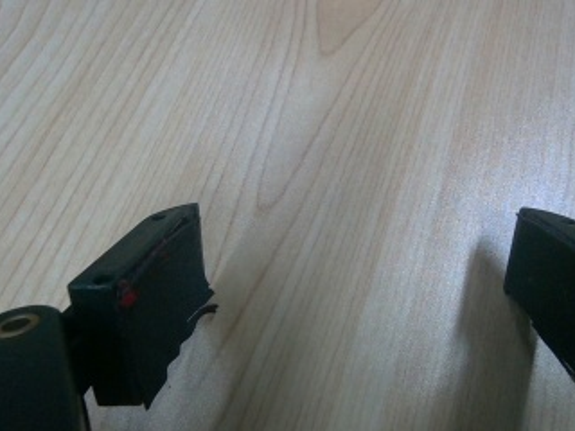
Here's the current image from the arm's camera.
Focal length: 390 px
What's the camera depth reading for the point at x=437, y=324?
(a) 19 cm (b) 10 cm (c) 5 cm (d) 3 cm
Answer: b
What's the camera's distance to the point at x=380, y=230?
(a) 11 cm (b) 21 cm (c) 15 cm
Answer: a
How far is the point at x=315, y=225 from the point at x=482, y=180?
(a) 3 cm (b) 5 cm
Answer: b
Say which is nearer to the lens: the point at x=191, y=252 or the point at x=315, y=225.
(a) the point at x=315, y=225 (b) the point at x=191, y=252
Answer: b
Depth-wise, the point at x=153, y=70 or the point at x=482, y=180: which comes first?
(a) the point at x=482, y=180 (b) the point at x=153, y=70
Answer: a
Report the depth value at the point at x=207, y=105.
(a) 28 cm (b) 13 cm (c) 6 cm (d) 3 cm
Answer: b
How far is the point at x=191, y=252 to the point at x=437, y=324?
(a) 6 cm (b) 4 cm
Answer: a
